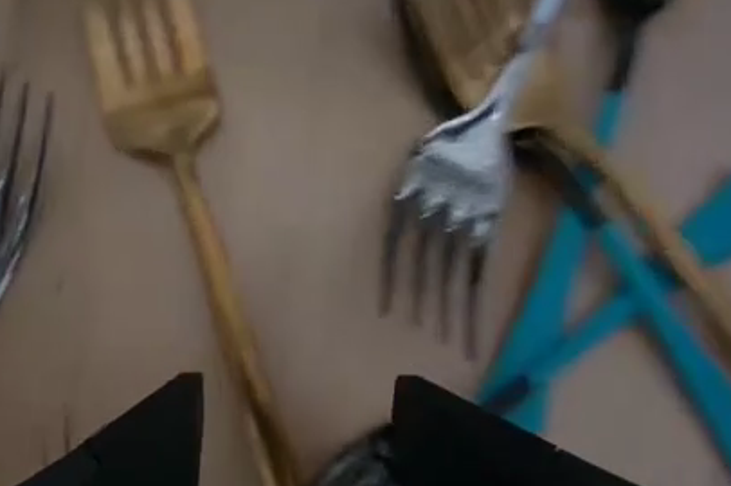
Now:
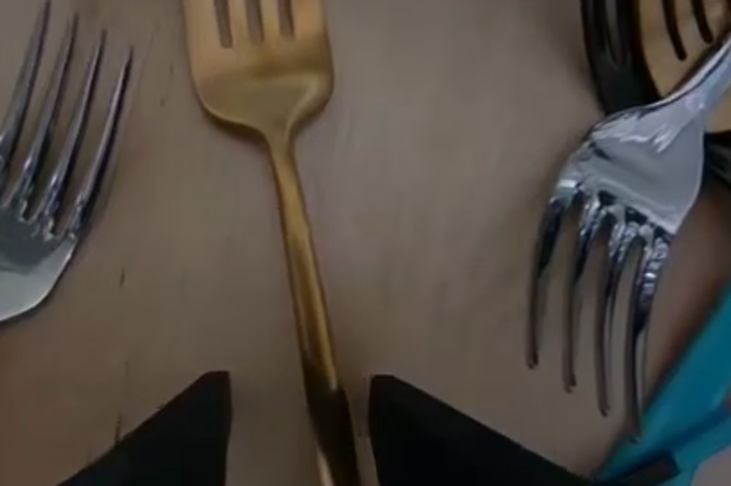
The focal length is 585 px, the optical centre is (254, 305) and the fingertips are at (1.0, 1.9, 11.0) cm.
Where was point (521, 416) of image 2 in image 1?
[397, 362]
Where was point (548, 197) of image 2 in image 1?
[394, 193]
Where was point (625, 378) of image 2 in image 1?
[465, 319]
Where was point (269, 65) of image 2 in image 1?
[166, 97]
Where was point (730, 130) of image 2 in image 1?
[525, 128]
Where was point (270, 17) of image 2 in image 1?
[163, 62]
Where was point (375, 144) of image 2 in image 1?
[259, 156]
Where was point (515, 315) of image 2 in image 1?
[374, 284]
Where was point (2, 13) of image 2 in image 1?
out of view
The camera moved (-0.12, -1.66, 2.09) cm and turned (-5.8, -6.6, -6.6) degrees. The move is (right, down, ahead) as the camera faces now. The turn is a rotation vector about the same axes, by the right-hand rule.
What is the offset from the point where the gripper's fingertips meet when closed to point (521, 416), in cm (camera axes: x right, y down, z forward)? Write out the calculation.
Same point in image 1: (397, 362)
Lens distortion: small
With the camera's turn undone = (397, 362) rotated by (5.8, 6.6, 6.6) degrees = (465, 324)
Disparity in y = 324 - 416 = -92 px
Pixels from centre = 324 - 305 = 19 px
Depth = (focal length * move down - pixels from centre * move ahead) / disparity = (585 * (-1.66) - 19 * 2.09) / (-92) = (-971.1 - 39.71) / (-92) = -1010.81 / (-92) = 11.0 cm
Right of the camera = (x - centre x) * depth / focal length = (521 - 254) * 11.0 / 585 = 5.0 cm
Down from the camera = (y - centre y) * depth / focal length = (416 - 305) * 11.0 / 585 = 2.1 cm
Offset = (right, down, depth) - fingertips = (5.0, 2.1, 11.0) - (1.0, 1.9, 11.0) = (4.0, 0.2, 0.0) cm
Between the fingers? maybe
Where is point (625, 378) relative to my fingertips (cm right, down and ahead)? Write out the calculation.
Same point in image 1: (465, 319)
Lens distortion: small
With the camera's turn undone = (465, 319) rotated by (5.8, 6.6, 6.6) degrees = (545, 288)
Disparity in y = 288 - 378 = -90 px
Pixels from centre = 288 - 305 = -17 px
Depth = (focal length * move down - pixels from centre * move ahead) / disparity = (585 * (-1.66) - (-17) * 2.09) / (-90) = (-971.1 - (-35.53)) / (-90) = -935.57 / (-90) = 10.4 cm
Right of the camera = (x - centre x) * depth / focal length = (625 - 254) * 10.4 / 585 = 6.6 cm
Down from the camera = (y - centre y) * depth / focal length = (378 - 305) * 10.4 / 585 = 1.3 cm
Offset = (right, down, depth) - fingertips = (6.6, 1.3, 10.4) - (1.0, 1.9, 11.0) = (5.6, -0.6, -0.6) cm
Between the fingers? no
